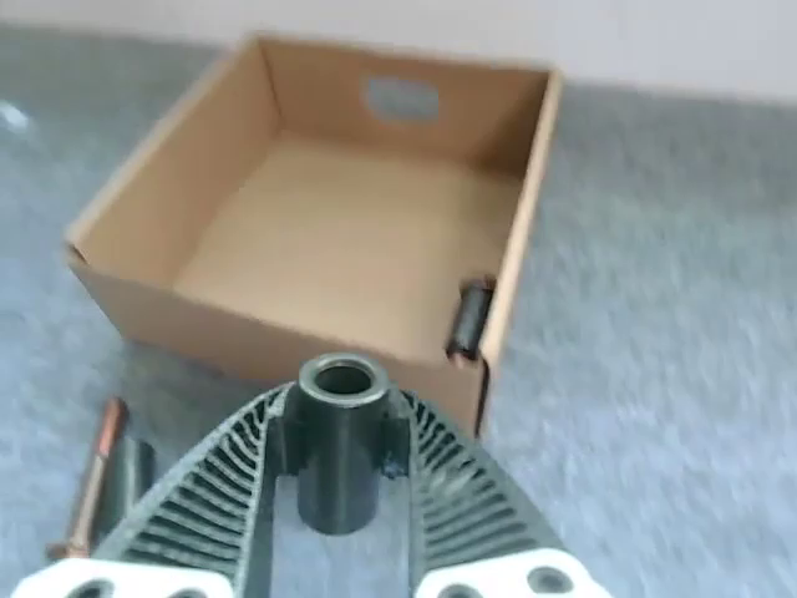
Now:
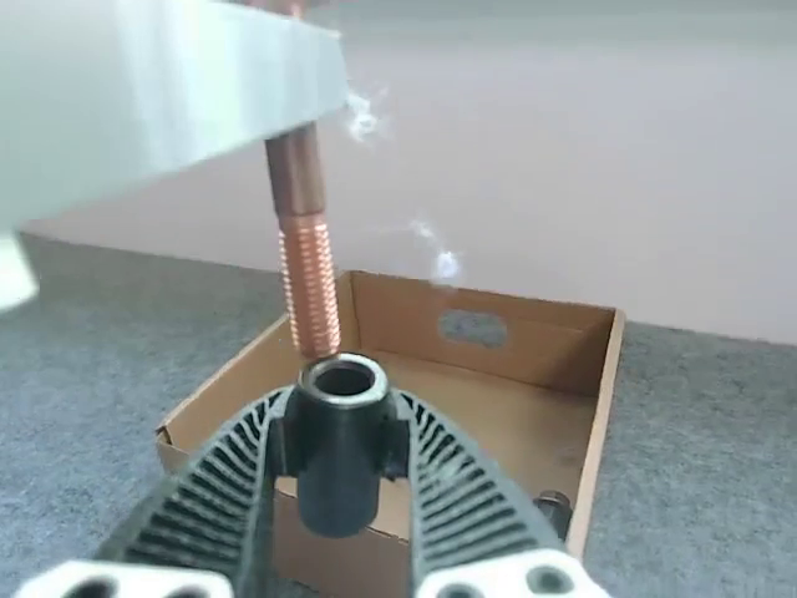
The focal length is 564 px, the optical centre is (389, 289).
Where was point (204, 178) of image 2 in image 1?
out of view
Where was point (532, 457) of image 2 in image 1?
[462, 240]
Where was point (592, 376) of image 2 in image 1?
[525, 150]
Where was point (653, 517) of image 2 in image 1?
[574, 289]
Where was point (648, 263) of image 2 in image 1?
[595, 9]
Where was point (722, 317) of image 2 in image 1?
[665, 70]
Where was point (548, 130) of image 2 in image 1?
out of view
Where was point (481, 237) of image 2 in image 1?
out of view
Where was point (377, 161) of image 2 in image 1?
out of view
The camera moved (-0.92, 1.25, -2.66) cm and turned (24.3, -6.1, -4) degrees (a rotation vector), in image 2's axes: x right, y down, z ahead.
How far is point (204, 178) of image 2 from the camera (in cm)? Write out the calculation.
Same point in image 1: out of view, so can't triangulate
Estimated depth ≈ 53.3 cm
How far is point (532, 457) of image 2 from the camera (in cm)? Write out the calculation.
Same point in image 1: (462, 240)
Lens distortion: small
With the camera's turn undone = (462, 240) rotated by (-24.3, 6.1, 4) degrees = (526, 497)
Shift in y = 497 - 457 = 40 px
Pixels from centre = 497 - 289 = 208 px
Depth = (focal length × move down - pixels from centre × move ahead) / shift = (564 × 1.25 - 208 × (-2.66)) / 40 = (705 - (-553.28)) / 40 = 1258.28 / 40 = 31.5 cm
